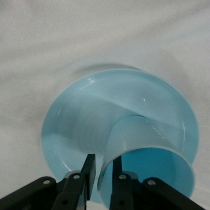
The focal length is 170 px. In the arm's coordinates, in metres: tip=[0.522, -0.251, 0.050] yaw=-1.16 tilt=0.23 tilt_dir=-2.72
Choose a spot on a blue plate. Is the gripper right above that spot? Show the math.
Blue plate: pixel (86, 118)
Going straight down, the gripper lands at: (103, 170)
Gap right in the image ≈ -0.022 m
Gap up in the image ≈ 0.036 m
Image right, in the arm's axes = (cos(yaw), sin(yaw)) = (cos(-1.16), sin(-1.16)) = (0.399, -0.917)
Image up, in the arm's axes = (-sin(yaw), cos(yaw)) = (0.917, 0.399)
Move = gap right × image right + gap up × image up = -0.022 × (0.399, -0.917) + 0.036 × (0.917, 0.399) = (0.024, 0.035) m
Goal = tip + move = (0.522, -0.251) + (0.024, 0.035) = (0.546, -0.216) m
Length of the move = √(0.024² + 0.035²) = 0.042 m
Lined up (within 0.02 m)? 0.042 ≥ 0.02, so no
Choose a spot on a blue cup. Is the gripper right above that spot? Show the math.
Blue cup: pixel (147, 153)
Going straight down, the gripper lands at: (103, 170)
Gap right in the image ≈ 0.051 m
Gap up in the image ≈ -0.007 m, ignoring height (the point only appears above the landing spot because of the viewpoint)
Image right, in the arm's axes = (cos(yaw), sin(yaw)) = (cos(-1.16), sin(-1.16)) = (0.399, -0.917)
Image up, in the arm's axes = (-sin(yaw), cos(yaw)) = (0.917, 0.399)
Move = gap right × image right + gap up × image up = 0.051 × (0.399, -0.917) + (-0.007) × (0.917, 0.399) = (0.014, -0.050) m
Goal = tip + move = (0.522, -0.251) + (0.014, -0.050) = (0.536, -0.301) m
Length of the move = √(0.014² + (-0.050)²) = 0.052 m
Lined up (within 0.02 m)? 0.052 ≥ 0.02, so no
